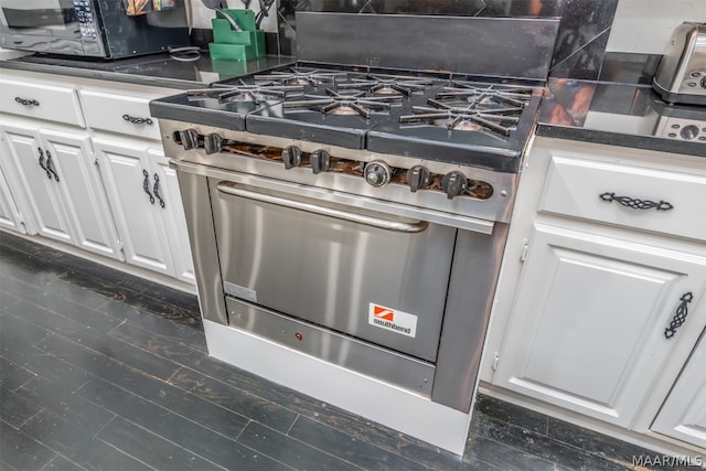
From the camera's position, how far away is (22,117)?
172 cm

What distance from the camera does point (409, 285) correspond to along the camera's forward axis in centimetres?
102

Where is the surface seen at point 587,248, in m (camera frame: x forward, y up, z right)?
(1.01, -0.03, 0.55)

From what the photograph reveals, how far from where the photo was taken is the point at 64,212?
6.12ft

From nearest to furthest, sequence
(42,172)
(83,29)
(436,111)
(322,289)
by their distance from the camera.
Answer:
1. (436,111)
2. (322,289)
3. (83,29)
4. (42,172)

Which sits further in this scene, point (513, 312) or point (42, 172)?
point (42, 172)

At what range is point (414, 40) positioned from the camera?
1417 mm

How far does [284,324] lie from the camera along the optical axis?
4.22 feet

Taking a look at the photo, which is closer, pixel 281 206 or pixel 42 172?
pixel 281 206

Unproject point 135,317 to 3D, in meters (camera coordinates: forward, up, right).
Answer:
(1.71, -0.33, -0.87)

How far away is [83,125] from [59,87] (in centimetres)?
15

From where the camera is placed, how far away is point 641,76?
1295 millimetres

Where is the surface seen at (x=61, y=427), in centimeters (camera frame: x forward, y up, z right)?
(127, -57, -87)

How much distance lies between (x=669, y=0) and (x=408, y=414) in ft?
4.52

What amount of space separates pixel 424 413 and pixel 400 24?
1.22m

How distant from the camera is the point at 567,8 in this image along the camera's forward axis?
4.11 ft

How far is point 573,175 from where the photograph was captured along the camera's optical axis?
96cm

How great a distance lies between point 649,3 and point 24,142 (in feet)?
7.47

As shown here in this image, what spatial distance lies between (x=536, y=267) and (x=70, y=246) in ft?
6.83

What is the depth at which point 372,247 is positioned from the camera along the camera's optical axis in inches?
40.1

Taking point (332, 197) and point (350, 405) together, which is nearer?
point (332, 197)

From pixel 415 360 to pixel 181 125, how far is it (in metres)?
0.85

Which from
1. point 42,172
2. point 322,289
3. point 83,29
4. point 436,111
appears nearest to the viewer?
point 436,111
